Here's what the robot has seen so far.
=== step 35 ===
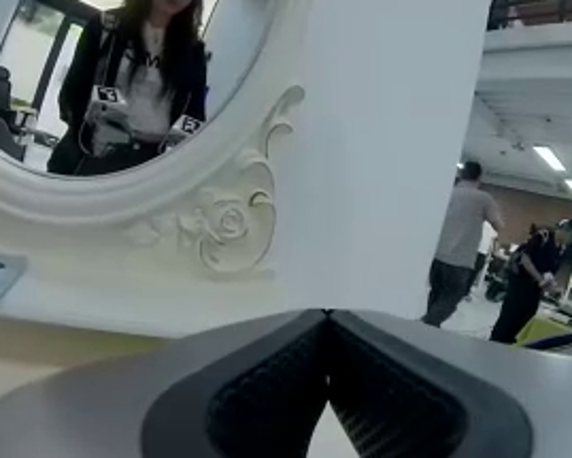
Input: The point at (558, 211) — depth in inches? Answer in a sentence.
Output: Relative to the camera, the point at (558, 211) sits at a depth of 175.1 inches.
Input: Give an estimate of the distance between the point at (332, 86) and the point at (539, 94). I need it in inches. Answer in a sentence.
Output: Taking depth into account, the point at (332, 86) and the point at (539, 94) are 129.7 inches apart.
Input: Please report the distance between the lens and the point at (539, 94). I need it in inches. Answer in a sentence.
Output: From the lens, the point at (539, 94) is about 95.5 inches away.
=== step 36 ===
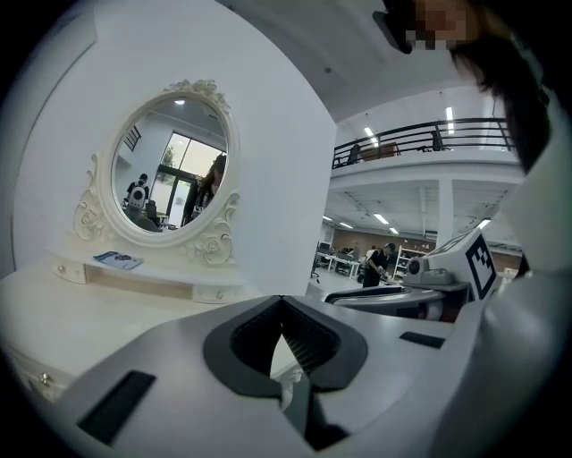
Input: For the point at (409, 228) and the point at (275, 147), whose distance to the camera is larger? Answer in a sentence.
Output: Comparing how far the point at (409, 228) and the point at (275, 147) are from the camera, the farther is the point at (409, 228).
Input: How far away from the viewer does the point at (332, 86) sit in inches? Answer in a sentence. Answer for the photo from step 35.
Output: The z-distance from the camera to the point at (332, 86) is 19.8 inches.
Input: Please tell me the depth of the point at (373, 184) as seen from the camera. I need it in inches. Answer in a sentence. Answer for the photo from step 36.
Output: The picture puts the point at (373, 184) at a depth of 94.5 inches.
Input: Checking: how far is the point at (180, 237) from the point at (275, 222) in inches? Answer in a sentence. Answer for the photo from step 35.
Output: The segment joining the point at (180, 237) and the point at (275, 222) has a length of 5.7 inches.
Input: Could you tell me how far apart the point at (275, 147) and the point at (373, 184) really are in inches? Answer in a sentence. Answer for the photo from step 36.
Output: The segment joining the point at (275, 147) and the point at (373, 184) has a length of 104.4 inches.
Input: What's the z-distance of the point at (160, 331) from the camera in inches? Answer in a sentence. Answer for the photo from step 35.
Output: From the lens, the point at (160, 331) is about 13.6 inches away.
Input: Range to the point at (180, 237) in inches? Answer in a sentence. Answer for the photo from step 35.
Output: Along the camera's viewing axis, the point at (180, 237) is 17.5 inches out.
